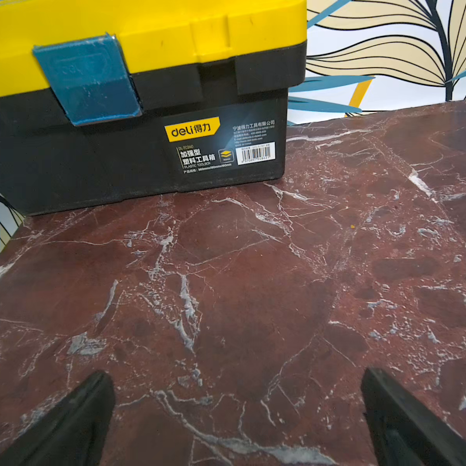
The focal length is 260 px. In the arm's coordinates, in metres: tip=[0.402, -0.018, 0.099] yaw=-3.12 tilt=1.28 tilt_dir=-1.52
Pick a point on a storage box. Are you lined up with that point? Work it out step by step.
Storage box: pixel (96, 102)
Where the gripper would land if lowered vertically: (251, 433)
Error right in the image ≈ -0.117 m
Error up in the image ≈ 0.199 m
Image right, in the arm's axes = (cos(yaw), sin(yaw)) = (cos(-3.12), sin(-3.12)) = (-1.000, -0.022)
Image up, in the arm's axes = (-sin(yaw), cos(yaw)) = (0.022, -1.000)
Move = error right × image right + error up × image up = -0.117 × (-1.000, -0.022) + 0.199 × (0.022, -1.000) = (0.121, -0.196) m
New position = tip + move = (0.402, -0.018) + (0.121, -0.196) = (0.523, -0.214) m
Length of the move = √(0.121² + (-0.196)²) = 0.230 m
Lined up (within 0.02 m)? 0.230 ≥ 0.02, so no
